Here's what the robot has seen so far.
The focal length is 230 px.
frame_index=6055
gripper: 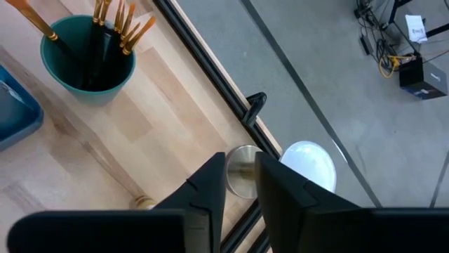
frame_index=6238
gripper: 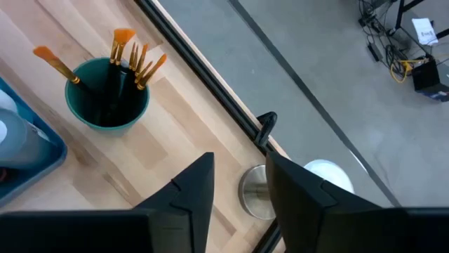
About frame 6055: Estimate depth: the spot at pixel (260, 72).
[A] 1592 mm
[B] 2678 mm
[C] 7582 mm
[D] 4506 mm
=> [A] 1592 mm
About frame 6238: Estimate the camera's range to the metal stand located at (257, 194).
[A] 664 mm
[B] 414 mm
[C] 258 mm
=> [B] 414 mm
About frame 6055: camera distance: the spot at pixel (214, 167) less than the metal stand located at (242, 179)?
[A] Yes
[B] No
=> [A] Yes
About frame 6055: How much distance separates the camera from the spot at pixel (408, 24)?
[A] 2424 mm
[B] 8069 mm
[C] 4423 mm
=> [A] 2424 mm
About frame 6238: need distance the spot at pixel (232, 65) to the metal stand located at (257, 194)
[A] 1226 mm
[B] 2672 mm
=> [A] 1226 mm
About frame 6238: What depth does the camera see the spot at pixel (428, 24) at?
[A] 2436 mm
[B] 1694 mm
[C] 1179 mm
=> [A] 2436 mm
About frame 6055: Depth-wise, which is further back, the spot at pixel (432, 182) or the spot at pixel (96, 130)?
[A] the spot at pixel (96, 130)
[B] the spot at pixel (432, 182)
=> [B] the spot at pixel (432, 182)
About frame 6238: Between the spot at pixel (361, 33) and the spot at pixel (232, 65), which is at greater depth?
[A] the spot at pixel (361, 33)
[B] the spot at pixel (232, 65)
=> [A] the spot at pixel (361, 33)
